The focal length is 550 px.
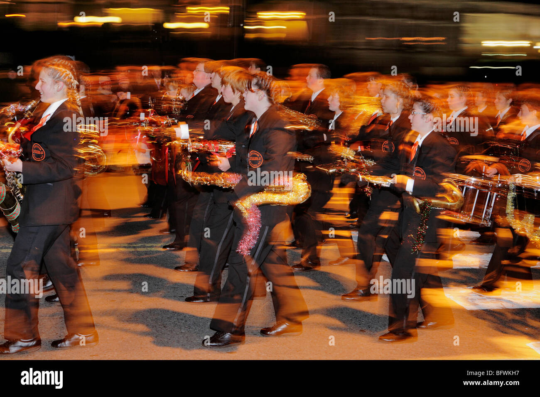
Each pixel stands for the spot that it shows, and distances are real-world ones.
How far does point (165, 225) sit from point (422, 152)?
4869 millimetres

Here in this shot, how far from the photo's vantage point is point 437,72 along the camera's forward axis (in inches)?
319

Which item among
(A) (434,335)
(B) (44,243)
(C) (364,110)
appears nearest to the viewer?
(B) (44,243)

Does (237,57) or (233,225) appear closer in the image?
(233,225)

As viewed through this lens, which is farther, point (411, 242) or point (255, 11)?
point (255, 11)

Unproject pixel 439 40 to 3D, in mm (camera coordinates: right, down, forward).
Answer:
(2465, -2302, 7926)

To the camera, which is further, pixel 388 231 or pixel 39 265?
pixel 388 231

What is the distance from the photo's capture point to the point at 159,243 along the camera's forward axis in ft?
23.0

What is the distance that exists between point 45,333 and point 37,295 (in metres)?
0.58

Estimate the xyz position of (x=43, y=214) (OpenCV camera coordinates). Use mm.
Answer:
(-1483, 105, 3578)

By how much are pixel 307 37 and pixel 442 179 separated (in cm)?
426

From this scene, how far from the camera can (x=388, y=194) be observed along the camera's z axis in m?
4.93

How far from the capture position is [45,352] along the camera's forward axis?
3.73 m

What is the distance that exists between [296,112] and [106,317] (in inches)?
91.9

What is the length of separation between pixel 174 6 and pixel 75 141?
6098 mm

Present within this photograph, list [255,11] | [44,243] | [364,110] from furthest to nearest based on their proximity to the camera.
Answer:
[255,11] → [364,110] → [44,243]

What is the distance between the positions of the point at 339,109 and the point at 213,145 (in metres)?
2.01

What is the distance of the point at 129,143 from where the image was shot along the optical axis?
366 inches

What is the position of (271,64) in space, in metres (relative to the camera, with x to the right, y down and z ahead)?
(0.02, -1.94, 7.92)

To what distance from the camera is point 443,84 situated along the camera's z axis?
799 cm

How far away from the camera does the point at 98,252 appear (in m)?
6.29

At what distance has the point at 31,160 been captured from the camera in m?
3.57
